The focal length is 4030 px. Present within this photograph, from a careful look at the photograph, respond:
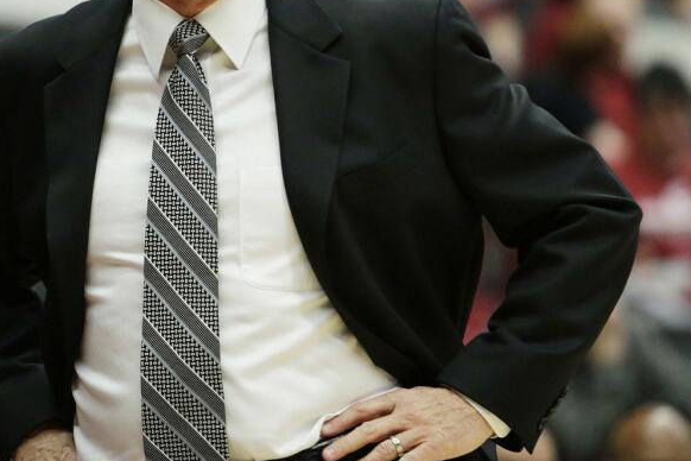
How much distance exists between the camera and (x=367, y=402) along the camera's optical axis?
4.67 m

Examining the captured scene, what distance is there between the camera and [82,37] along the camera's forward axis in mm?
5102

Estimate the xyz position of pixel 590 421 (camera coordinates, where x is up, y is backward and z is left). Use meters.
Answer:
(-0.54, -11.41, -0.69)

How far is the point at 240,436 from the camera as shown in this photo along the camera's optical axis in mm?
4626

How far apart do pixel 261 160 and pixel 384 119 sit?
0.52 feet

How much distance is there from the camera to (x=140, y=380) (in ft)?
15.5

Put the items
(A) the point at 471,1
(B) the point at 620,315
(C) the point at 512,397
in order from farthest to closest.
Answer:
(A) the point at 471,1
(B) the point at 620,315
(C) the point at 512,397

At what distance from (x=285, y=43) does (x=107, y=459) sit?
55cm

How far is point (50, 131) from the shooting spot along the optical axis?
499 cm

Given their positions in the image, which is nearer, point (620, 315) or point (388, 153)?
point (388, 153)

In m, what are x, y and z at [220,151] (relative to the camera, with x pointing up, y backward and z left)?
(0.09, -4.80, 0.15)

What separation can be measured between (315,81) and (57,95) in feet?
1.22

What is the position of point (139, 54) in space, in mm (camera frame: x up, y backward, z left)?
(222, -5061, 259)

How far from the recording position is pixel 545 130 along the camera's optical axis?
4773mm

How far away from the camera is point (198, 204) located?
15.5 feet

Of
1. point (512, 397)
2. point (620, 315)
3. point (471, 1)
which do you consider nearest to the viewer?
point (512, 397)

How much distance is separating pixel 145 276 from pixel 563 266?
0.49 m

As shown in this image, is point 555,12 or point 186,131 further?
point 555,12

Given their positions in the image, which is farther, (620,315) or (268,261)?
(620,315)

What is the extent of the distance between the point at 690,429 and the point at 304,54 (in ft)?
16.6

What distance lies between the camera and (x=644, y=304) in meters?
13.8

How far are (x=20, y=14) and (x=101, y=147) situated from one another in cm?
1199

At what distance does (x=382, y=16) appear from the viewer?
4.96 m
